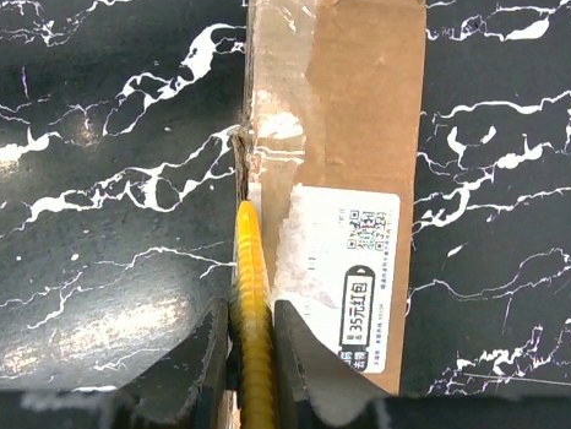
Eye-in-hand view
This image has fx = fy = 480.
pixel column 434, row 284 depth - 0.28 metres
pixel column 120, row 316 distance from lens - 0.26 metres
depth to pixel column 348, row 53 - 0.20 metres
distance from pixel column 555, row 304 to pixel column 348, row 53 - 0.20 metres
